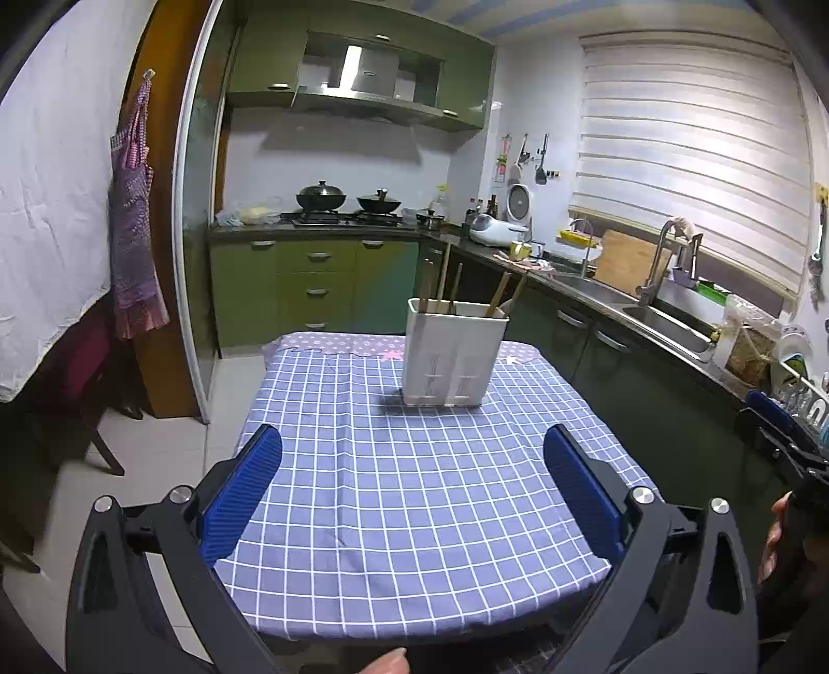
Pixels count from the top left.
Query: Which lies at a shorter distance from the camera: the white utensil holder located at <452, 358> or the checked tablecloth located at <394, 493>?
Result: Going with the checked tablecloth.
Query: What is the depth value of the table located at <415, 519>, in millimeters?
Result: Its depth is about 312 mm.
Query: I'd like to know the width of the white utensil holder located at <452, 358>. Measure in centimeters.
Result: Probably around 14.3 cm.
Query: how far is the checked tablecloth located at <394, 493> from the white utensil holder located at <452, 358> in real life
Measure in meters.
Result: Estimated: 0.213 m.
